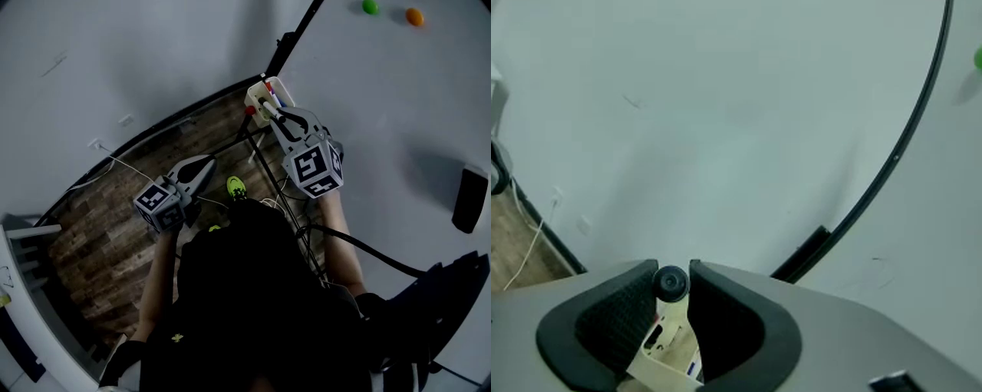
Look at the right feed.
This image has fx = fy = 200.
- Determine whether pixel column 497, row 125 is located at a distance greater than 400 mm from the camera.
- yes
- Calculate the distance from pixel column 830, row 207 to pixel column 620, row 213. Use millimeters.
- 813 mm
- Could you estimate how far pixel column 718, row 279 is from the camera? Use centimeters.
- 8.6 cm
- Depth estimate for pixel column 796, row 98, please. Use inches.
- 23.4 in
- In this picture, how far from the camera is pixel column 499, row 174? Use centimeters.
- 8.6 cm
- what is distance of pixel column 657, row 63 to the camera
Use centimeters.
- 57.8 cm
